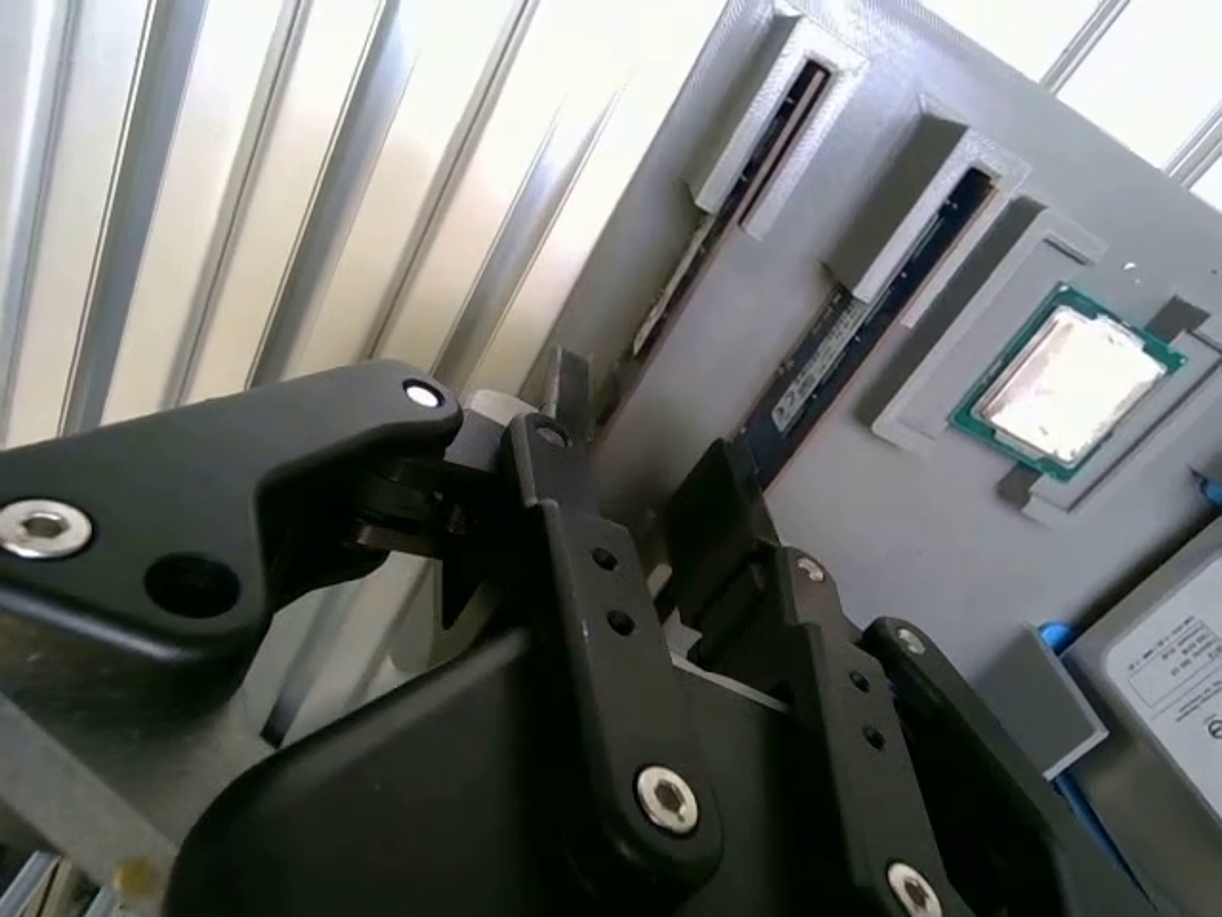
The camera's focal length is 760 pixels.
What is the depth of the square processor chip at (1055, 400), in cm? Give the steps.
Actual span ≈ 3.6 cm
Opposite edges: (1011, 454), (1122, 321)
Apparent span = sqrt((1122 - 1011)^2 + (454 - 321)^2) = 173 px
Depth = focal length * actual span / apparent span = 760 * 3.6 / 173 = 15.8 cm
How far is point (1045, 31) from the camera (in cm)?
14.9
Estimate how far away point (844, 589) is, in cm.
21.1
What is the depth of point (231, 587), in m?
0.063
